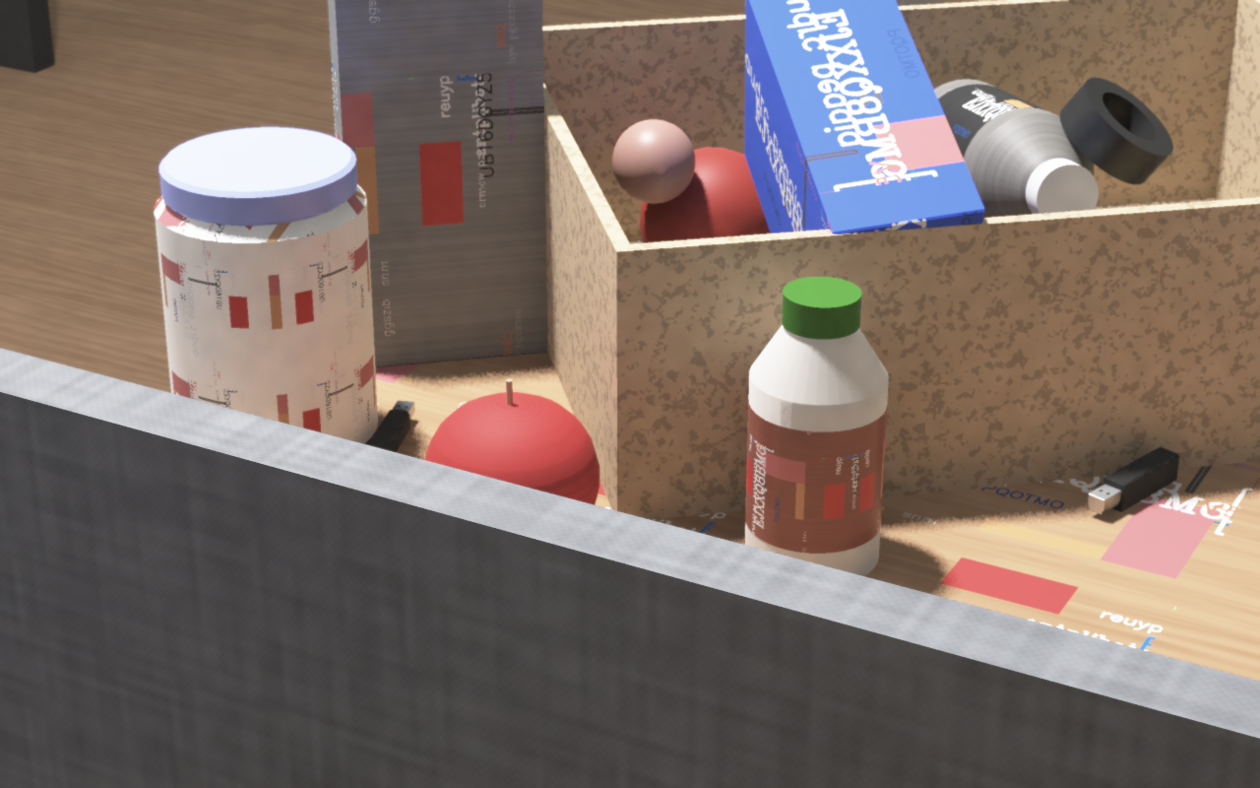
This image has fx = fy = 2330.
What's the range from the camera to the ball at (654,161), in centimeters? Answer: 109.3 centimetres
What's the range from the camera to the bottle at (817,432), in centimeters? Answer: 88.1 centimetres
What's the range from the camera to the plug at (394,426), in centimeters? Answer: 101.2 centimetres
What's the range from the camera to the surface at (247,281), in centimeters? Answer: 94.6 centimetres
